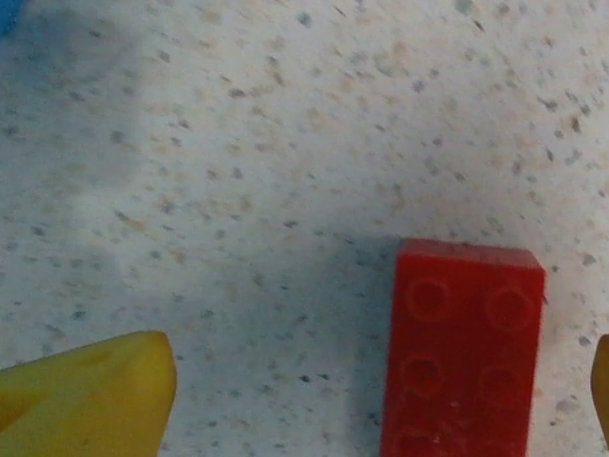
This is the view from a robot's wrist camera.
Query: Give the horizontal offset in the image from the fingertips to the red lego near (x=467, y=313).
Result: Right 1.8 centimetres
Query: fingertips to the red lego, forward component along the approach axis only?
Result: 1.5 centimetres
